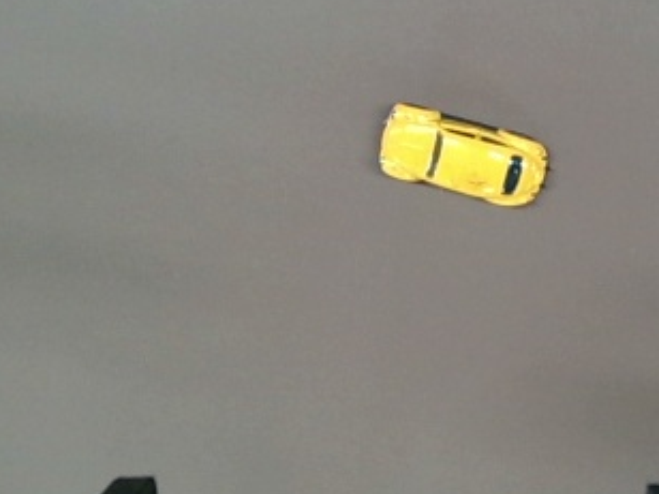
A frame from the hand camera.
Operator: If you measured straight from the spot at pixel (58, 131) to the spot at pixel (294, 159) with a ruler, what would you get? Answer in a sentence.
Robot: I'd say 0.167 metres.
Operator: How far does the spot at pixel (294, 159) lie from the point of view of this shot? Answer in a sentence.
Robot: The camera is 0.570 metres from the spot at pixel (294, 159).
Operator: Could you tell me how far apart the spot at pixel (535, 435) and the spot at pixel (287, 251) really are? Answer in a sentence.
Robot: My estimate is 0.218 metres.
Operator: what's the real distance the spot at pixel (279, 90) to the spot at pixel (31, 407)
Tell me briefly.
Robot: Roughly 0.312 metres.
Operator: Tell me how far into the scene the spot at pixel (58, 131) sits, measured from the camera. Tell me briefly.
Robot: Close to 0.604 metres.
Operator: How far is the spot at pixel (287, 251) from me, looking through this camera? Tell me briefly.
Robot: 0.588 metres or so.
